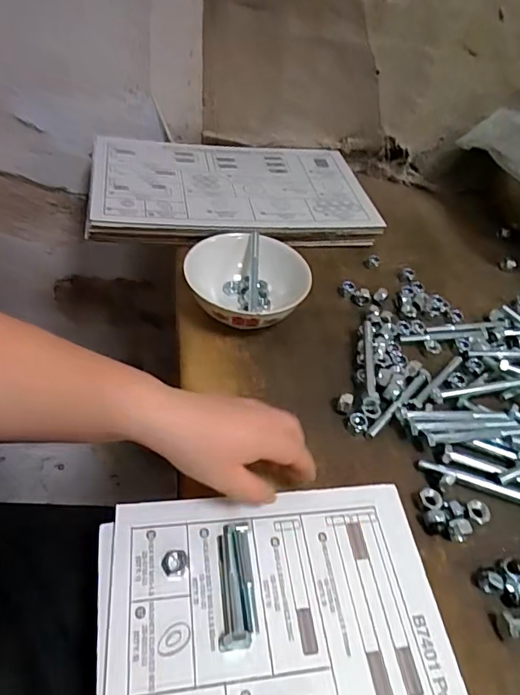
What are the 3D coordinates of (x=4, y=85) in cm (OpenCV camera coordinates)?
(-34.5, -35.5, 64.9)

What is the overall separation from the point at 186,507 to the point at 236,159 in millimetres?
553

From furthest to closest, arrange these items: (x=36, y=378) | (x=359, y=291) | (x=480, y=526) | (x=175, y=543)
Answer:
(x=359, y=291), (x=480, y=526), (x=175, y=543), (x=36, y=378)

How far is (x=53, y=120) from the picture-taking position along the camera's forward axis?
2.335 feet

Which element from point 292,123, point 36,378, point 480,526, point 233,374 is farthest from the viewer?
point 292,123

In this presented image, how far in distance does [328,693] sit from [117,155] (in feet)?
2.188

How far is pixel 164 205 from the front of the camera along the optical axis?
0.619 m

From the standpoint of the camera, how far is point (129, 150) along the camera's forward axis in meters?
0.704

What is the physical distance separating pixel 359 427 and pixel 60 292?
72.3 cm

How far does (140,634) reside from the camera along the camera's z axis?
31.3cm

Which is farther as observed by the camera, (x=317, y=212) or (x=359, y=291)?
(x=317, y=212)

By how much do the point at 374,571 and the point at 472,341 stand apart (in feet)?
1.012

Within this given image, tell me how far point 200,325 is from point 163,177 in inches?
10.16

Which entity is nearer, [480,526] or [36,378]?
[36,378]

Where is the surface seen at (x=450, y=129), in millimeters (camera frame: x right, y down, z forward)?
(313, -358, 801)

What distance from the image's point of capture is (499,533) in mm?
408

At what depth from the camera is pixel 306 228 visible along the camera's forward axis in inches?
25.69

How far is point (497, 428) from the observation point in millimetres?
466

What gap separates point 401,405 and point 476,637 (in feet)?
0.647

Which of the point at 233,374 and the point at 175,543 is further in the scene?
the point at 233,374

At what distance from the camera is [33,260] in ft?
2.946

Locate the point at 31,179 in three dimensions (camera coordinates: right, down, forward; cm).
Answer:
(-37.6, -27.7, 79.1)

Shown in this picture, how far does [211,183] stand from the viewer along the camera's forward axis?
69.5 cm
